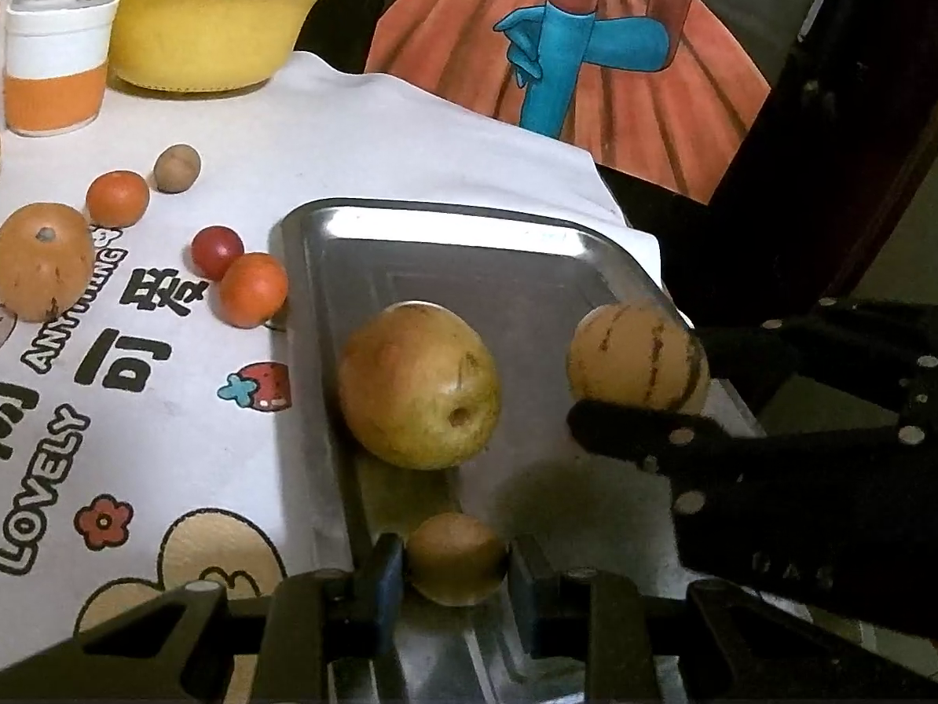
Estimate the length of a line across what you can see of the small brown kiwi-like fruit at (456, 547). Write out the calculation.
Actual size ~ 2.6 cm
Opposite edges: (452, 606), (459, 513)
Size in pixels = sqrt((459 - 452)**2 + (606 - 513)**2) = 93 px
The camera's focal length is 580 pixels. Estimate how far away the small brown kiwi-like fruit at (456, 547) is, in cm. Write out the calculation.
Distance = focal length * actual size / size in pixels = 580 * 2.6 / 93 = 16.2 cm
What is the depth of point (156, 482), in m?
0.17
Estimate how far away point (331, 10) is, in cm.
67.3
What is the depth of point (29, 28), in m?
0.24
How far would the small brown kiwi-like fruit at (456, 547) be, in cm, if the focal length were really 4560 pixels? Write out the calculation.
Distance = focal length * actual size / size in pixels = 4560 * 2.6 / 93 = 127.5 cm
